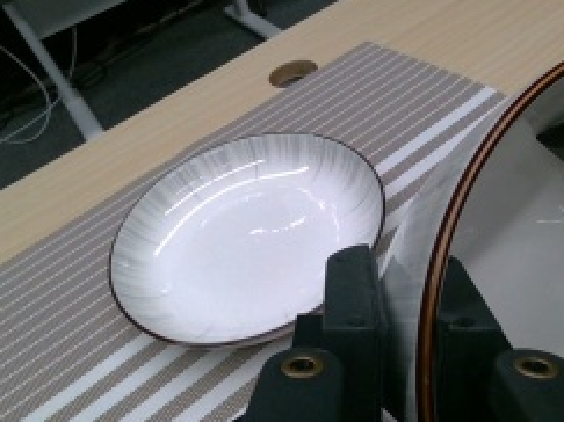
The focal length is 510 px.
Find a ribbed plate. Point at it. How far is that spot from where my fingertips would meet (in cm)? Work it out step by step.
Where the fingertips would meet: at (388, 298), depth ~ 11.4 cm
Ribbed plate: at (249, 235), depth ~ 35.0 cm
Forward = object depth - fingertip depth = 35.0 - 11.4 = 23.6 cm
Right of the fingertips ~ -7.7 cm
Down from the fingertips ~ -2.8 cm
Straight-line distance = sqrt(forward**2 + right**2 + down**2) = sqrt(23.6**2 + (-7.7)**2 + (-2.8)**2) = 25.0 cm
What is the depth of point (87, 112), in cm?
181.0
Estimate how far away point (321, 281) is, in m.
0.31
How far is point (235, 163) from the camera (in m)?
0.38
